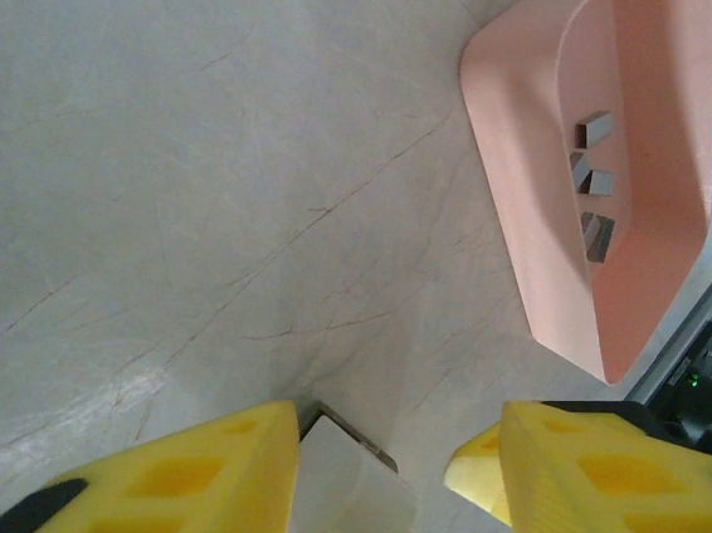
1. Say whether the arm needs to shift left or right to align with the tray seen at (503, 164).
right
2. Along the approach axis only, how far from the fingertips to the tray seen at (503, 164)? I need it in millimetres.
118 millimetres
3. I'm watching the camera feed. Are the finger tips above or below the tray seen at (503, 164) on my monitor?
below
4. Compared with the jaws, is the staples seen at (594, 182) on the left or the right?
right
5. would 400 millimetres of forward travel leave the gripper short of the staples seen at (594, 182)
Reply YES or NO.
NO
